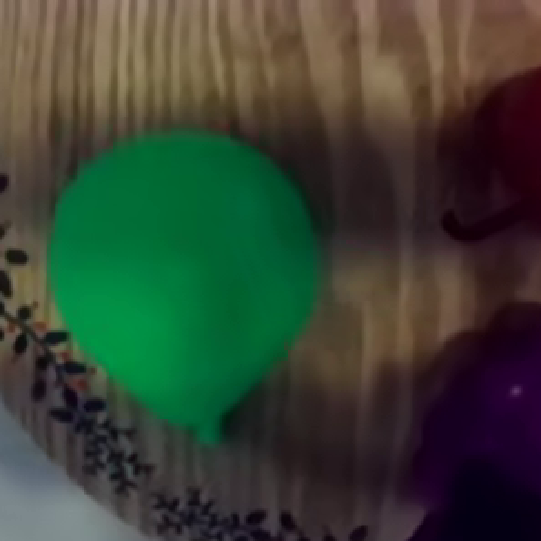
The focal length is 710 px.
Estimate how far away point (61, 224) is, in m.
0.172
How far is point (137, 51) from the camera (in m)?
0.204
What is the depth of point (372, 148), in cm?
20.1
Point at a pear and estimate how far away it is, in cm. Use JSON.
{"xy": [181, 274], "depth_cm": 16.3}
